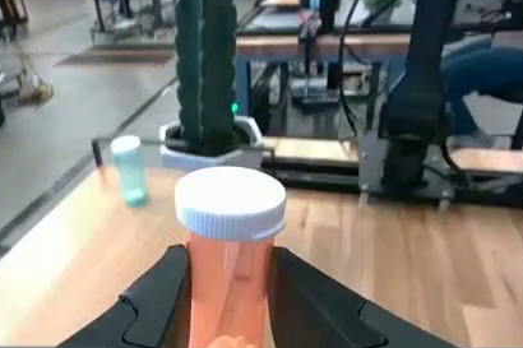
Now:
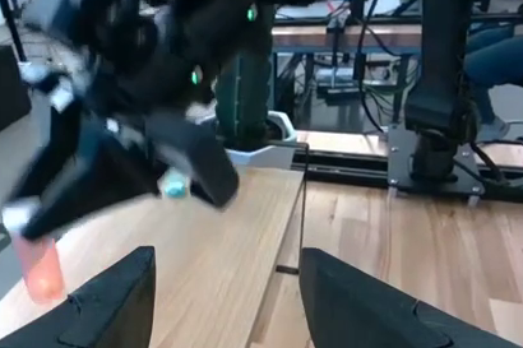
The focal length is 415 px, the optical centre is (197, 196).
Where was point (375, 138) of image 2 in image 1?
[348, 144]
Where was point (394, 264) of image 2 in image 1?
[366, 271]
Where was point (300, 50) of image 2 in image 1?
[273, 60]
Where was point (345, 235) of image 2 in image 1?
[316, 241]
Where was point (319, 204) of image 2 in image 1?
[290, 210]
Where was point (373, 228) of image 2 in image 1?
[345, 234]
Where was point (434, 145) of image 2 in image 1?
[404, 150]
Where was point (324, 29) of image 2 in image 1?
[296, 39]
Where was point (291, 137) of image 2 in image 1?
[258, 141]
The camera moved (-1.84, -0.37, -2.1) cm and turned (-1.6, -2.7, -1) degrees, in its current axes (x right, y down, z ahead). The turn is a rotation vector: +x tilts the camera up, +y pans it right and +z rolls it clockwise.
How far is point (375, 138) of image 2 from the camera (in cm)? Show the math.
Same point in image 1: (348, 144)
Lens distortion: small
Corrected for the turn = (348, 144) rotated by (1.6, 2.7, 1) degrees = (372, 134)
Disparity in y = 134 - 138 = -4 px, too small to triangulate
Depth: about 75.8 cm
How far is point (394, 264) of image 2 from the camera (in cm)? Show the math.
Same point in image 1: (366, 271)
Lens distortion: small
Corrected for the turn = (366, 271) rotated by (1.6, 2.7, 1) degrees = (387, 264)
Disparity in x = 387 - 394 = -7 px, too small to triangulate
Depth: about 50.6 cm
